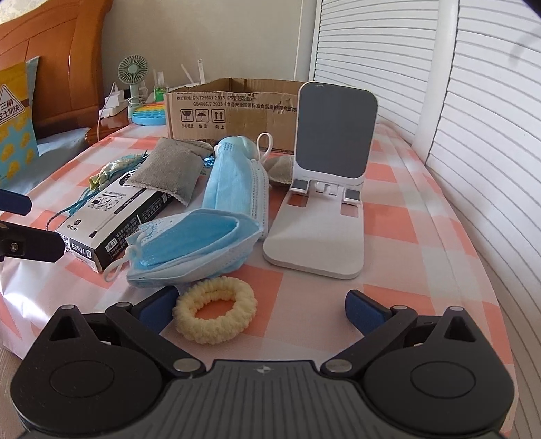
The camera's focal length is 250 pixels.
1. In terms of depth, which comes first from the camera: the pen box seen at (113, 219) or the spot at (360, 226)? Answer in a sentence.
The pen box seen at (113, 219) sits closer.
2. i need the depth for the spot at (442, 76)
Tell me briefly.
Close to 0.325 m.
3. What's the depth of the spot at (112, 348) in this frame? Answer in a sentence.
The camera is 0.053 m from the spot at (112, 348).
4. Can you tell how far the spot at (127, 183) is from the camera? Answer in a sentence.
The camera is 0.214 m from the spot at (127, 183).
5. Could you check which is nearer to the camera, the spot at (150, 236) or the spot at (465, 324)? Answer in a sentence.
The spot at (465, 324) is nearer the lens.
6. Find the depth of the spot at (229, 346). Answer in a sentence.
The depth is 0.126 m.
